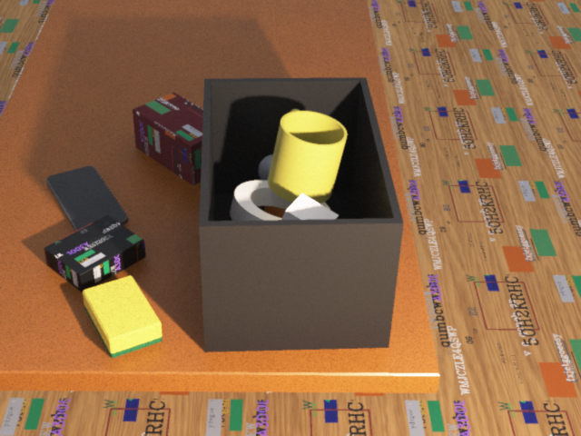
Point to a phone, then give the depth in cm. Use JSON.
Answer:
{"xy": [84, 197], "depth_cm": 121.3}

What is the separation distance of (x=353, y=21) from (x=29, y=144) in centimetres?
65.3

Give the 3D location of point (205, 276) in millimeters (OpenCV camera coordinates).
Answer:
(-86, 59, 940)

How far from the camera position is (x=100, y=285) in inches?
41.09

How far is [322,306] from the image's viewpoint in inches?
38.32

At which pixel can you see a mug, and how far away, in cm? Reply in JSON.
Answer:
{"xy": [304, 158], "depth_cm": 101.8}

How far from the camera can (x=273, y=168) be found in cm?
105.4

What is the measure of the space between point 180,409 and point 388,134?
0.734 m

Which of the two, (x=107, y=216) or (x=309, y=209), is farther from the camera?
(x=107, y=216)

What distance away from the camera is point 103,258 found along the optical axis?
1.083m

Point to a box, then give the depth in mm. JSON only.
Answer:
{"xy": [172, 134], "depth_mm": 1239}

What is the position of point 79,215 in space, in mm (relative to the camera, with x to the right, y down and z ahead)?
(-268, -3, 1181)

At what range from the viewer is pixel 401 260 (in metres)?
1.137

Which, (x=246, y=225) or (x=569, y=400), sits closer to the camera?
(x=246, y=225)

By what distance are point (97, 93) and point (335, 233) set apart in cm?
67.0

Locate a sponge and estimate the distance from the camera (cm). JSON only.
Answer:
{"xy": [122, 316], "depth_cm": 100.4}

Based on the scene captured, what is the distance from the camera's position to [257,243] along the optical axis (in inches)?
36.16

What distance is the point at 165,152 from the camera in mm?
1270

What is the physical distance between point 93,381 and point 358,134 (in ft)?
1.463

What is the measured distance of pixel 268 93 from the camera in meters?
1.149

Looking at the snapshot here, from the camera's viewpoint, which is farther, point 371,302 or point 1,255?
point 1,255
